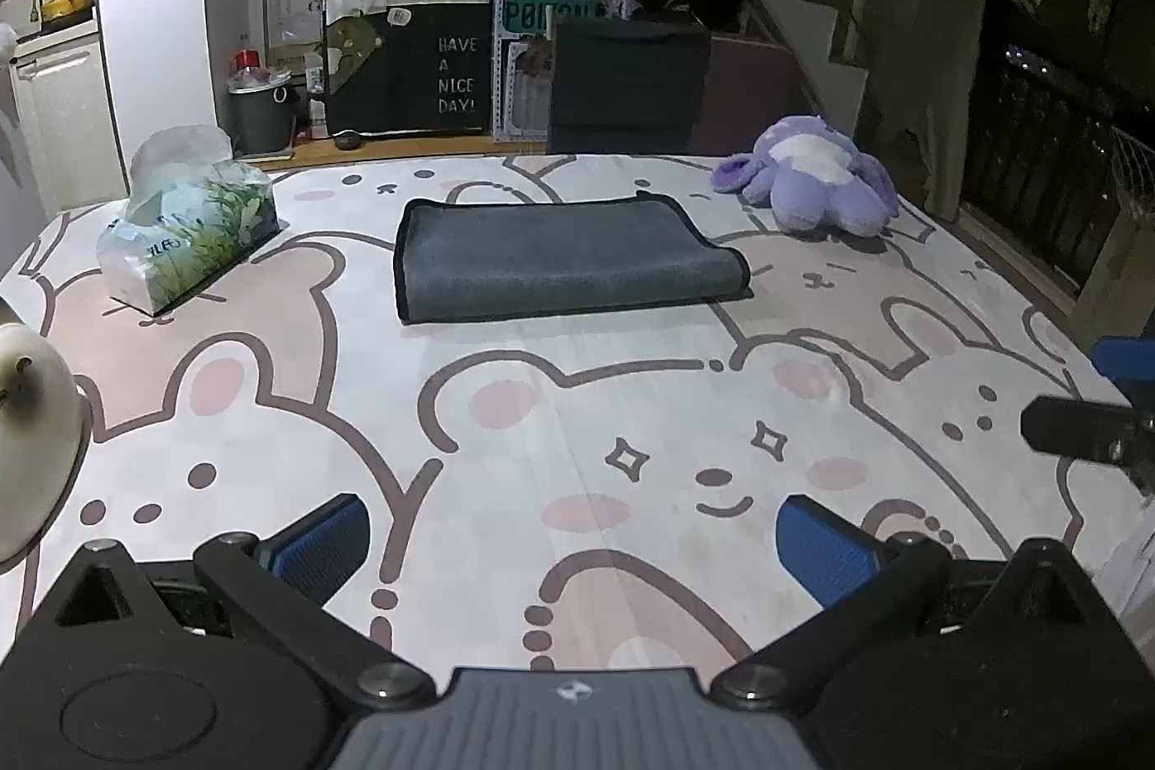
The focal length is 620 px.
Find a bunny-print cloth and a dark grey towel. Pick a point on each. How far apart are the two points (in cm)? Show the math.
Bunny-print cloth: at (575, 415), depth ≈ 40.1 cm
Dark grey towel: at (563, 260), depth ≈ 53.2 cm
Difference across the image ≈ 12.3 cm
Depth difference = 53.2 - 40.1 = 13.1 cm
Distance = √(difference across the image² + depth difference²) = √(12.3² + 13.1²) = 18.0 cm
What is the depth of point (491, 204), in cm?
61.1
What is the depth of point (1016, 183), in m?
2.354
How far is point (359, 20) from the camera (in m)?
1.828
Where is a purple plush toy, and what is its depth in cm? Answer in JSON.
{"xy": [811, 188], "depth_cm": 61.7}
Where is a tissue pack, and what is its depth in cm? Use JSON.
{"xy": [190, 237], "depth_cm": 44.9}
